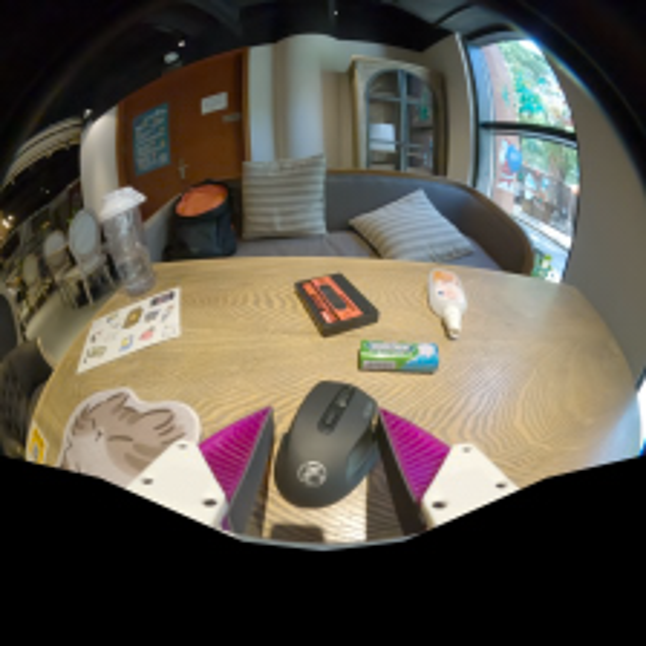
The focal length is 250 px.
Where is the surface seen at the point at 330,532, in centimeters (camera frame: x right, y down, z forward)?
(0.5, 15.6, 13.7)

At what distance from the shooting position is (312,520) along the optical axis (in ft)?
0.48

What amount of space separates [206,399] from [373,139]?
7.541ft

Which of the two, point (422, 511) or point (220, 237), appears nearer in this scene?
point (422, 511)

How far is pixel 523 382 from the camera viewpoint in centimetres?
23.0

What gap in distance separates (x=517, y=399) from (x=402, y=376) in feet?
0.49

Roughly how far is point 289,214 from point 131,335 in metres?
1.00

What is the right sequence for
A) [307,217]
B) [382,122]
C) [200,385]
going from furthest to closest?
[382,122]
[307,217]
[200,385]

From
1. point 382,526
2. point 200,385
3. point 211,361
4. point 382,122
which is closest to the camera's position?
point 382,526

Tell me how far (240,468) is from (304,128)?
2.63 metres

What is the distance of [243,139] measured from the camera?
2.04 m

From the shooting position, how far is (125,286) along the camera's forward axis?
399 millimetres

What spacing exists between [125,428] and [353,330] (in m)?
0.30

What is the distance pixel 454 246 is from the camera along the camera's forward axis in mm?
979

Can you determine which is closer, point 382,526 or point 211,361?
point 382,526

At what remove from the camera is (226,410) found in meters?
0.23

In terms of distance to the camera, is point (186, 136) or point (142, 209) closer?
point (186, 136)

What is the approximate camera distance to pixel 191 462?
0.08m

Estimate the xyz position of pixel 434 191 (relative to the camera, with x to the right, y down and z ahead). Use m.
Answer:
(0.601, -0.708, 1.144)

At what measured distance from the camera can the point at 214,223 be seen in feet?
3.42

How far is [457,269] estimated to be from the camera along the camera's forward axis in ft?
1.49

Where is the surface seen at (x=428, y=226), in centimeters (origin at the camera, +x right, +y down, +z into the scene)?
(47.9, -43.7, 102.7)

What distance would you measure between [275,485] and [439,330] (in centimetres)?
27.1
